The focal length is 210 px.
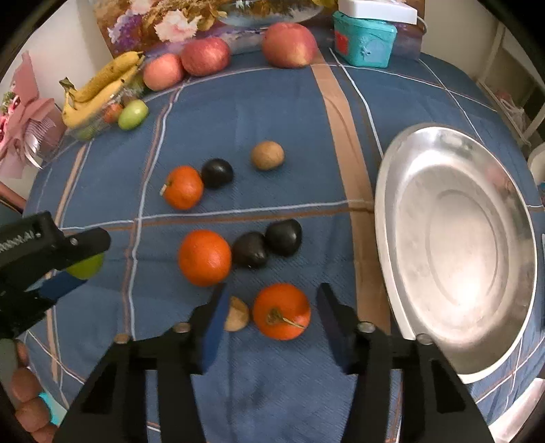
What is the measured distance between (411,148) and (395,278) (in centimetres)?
11.0

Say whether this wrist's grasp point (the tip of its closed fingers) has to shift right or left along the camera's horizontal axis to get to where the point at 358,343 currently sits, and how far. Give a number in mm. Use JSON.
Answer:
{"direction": "right", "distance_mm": 33}

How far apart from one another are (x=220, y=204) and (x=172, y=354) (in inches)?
5.07

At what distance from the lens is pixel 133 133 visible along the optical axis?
0.731ft

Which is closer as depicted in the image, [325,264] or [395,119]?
[325,264]

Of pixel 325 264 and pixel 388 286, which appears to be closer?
pixel 388 286

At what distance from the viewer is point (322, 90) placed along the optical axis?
0.621ft

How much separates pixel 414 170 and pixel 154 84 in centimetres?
37.4

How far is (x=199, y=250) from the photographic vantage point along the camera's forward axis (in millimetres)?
129

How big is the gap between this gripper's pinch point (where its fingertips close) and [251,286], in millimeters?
23

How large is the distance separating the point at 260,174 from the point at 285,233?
6.3cm

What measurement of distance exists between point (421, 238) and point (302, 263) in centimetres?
10.2

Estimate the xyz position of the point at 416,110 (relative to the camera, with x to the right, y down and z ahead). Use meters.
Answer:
(0.170, -0.145, 0.170)

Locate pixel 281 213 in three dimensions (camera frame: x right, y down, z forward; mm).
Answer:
(8, -15, 159)

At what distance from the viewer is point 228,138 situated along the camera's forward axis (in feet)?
0.615

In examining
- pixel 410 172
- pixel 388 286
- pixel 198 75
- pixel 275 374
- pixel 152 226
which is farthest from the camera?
pixel 198 75

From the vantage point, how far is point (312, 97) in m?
0.186

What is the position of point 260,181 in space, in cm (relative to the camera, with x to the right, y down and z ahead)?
(-0.9, -4.4, 17.0)

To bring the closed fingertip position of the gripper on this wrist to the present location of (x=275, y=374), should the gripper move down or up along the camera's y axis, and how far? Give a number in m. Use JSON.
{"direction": "down", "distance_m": 0.063}

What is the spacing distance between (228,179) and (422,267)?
174 mm

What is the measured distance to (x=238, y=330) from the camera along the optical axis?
0.137 m

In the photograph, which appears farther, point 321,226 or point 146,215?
point 146,215

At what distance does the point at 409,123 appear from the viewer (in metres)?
0.164

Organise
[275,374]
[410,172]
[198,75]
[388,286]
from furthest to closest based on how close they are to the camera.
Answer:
1. [198,75]
2. [410,172]
3. [275,374]
4. [388,286]

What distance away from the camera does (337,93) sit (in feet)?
0.607

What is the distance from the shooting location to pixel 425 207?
145mm

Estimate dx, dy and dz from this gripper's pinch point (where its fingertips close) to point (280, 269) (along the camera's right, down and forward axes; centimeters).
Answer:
(0.6, -1.1, 1.8)
